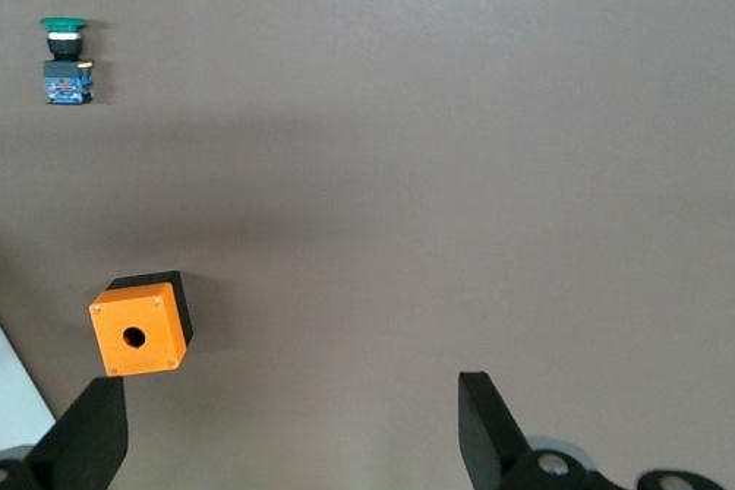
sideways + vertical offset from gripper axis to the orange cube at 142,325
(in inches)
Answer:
Go 6.4 in left and 4.8 in down.
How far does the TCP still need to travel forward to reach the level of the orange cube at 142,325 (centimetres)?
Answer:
36.0 cm or so.
